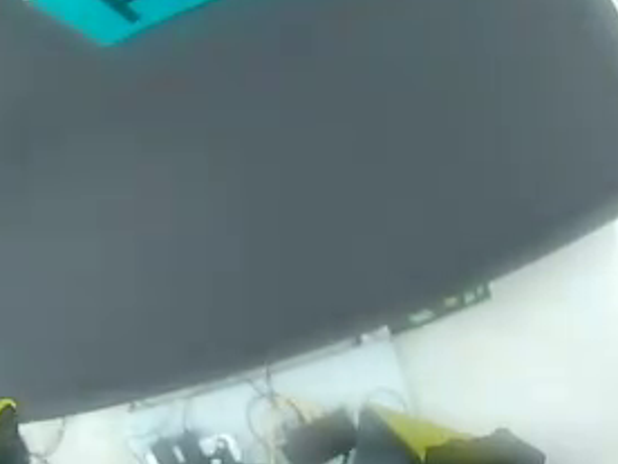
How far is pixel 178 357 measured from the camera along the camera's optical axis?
1.647ft

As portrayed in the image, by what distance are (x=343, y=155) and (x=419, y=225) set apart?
10.4 cm

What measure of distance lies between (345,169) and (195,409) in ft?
3.079

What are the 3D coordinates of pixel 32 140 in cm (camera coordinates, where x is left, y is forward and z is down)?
(33.4, 50.2, -11.7)

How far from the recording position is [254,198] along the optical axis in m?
0.486

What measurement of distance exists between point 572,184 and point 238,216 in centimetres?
36.8

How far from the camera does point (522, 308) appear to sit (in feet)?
3.953

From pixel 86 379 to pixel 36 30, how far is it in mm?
457

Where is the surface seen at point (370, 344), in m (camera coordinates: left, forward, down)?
(-0.161, 1.164, 0.276)

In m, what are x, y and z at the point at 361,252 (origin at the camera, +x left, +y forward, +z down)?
(-0.054, 0.481, 0.020)

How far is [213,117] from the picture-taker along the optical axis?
1.587ft

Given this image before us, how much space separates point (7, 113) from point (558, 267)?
51.59 inches

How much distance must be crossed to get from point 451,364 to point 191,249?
0.961 m

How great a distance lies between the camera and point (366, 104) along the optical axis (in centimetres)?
47.1

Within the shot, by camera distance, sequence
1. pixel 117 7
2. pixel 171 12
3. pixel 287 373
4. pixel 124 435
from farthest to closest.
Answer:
pixel 124 435, pixel 287 373, pixel 171 12, pixel 117 7

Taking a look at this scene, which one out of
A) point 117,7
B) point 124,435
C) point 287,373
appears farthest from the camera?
point 124,435

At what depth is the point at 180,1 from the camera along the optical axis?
1.491ft

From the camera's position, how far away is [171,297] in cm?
49.8

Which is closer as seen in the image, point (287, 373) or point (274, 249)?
point (274, 249)

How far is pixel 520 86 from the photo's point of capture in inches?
17.99

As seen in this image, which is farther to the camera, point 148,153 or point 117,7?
point 148,153

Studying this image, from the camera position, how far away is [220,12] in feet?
1.565

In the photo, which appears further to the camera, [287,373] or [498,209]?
[287,373]
